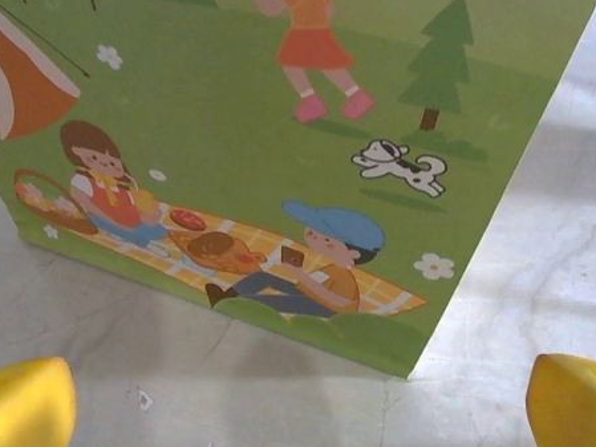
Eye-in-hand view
Q1. In three-dimensional space, how far apart are the spot at (444,321) and the spot at (331,39)? No need to be exact.
A1. Approx. 17 centimetres

Q2. In three-dimensional space, how far apart are the spot at (35,297) and the spot at (380,64)? No need to be exact.
A2. Approx. 21 centimetres

Q3. In three-dimensional space, how far apart are the spot at (232,29) and the spot at (304,134)? No need to be exact.
A3. Approx. 4 centimetres

Q4. Please tell me the depth of the spot at (331,39) as seen from the camera. No need to be exact.
A4. Approx. 13 centimetres

Q5. Where along the depth axis is the spot at (296,427), counting from the camera? No need to be exact.
A5. Approx. 22 centimetres

Q6. How far off is the spot at (232,29) from whoever took this picture? No need to be exact.
A6. Approx. 13 centimetres

Q7. Say the depth of the spot at (304,134). No need to be exact.
A7. Approx. 15 centimetres

Q8. From this vantage point, how far off is the spot at (35,297)? No need to be exact.
A8. Approx. 25 centimetres

